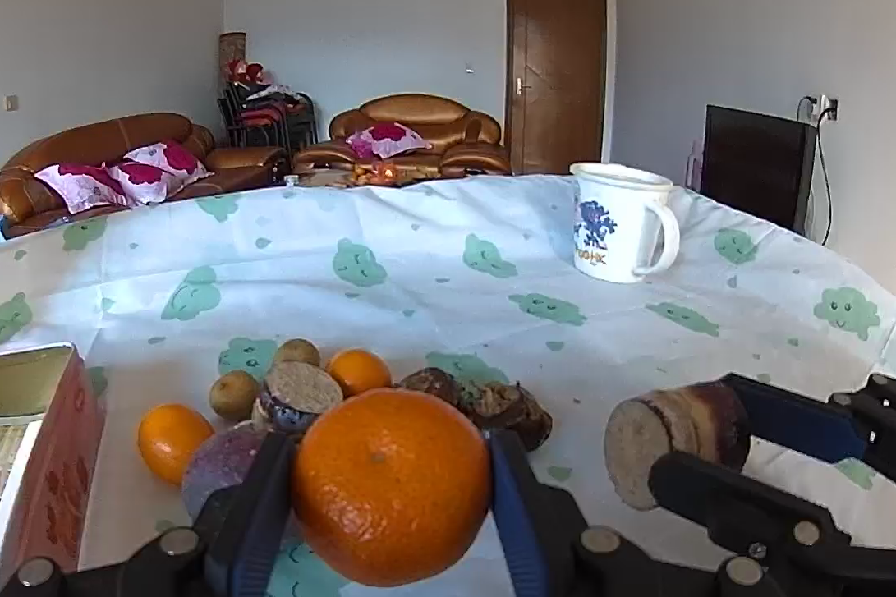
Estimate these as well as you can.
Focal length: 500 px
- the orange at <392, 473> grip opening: 4 centimeters
